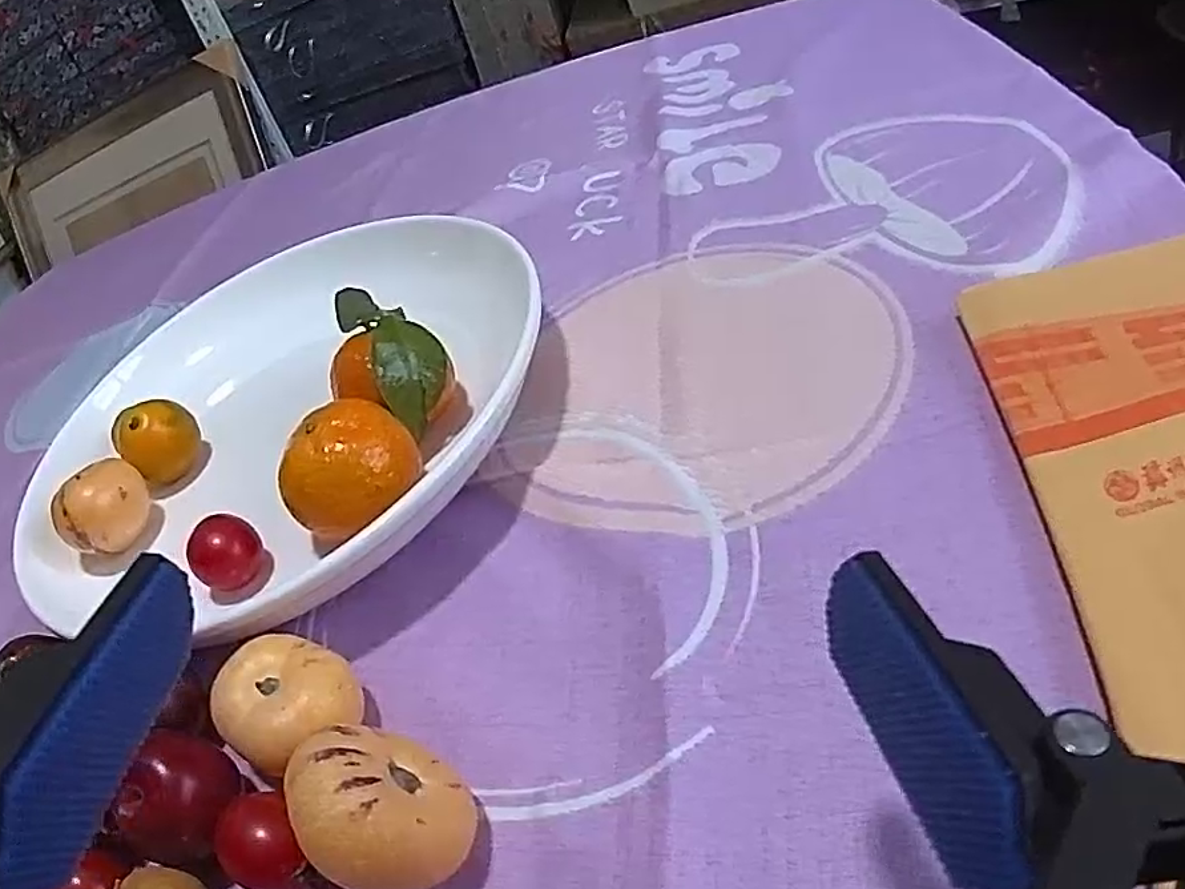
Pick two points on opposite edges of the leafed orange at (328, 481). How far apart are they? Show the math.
Actual size ~ 4.6 cm
Edges: (294, 516), (392, 417)
Size in pixels = sqrt((392 - 294)**2 + (516 - 417)**2) = 139 px
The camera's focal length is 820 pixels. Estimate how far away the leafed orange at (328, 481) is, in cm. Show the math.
Depth = focal length * actual size / size in pixels = 820 * 4.6 / 139 = 27.1 cm
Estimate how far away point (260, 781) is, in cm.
20.7
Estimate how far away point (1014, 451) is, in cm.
20.3
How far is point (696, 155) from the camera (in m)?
0.434
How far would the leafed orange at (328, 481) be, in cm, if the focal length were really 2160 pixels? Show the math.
Depth = focal length * actual size / size in pixels = 2160 * 4.6 / 139 = 71.5 cm
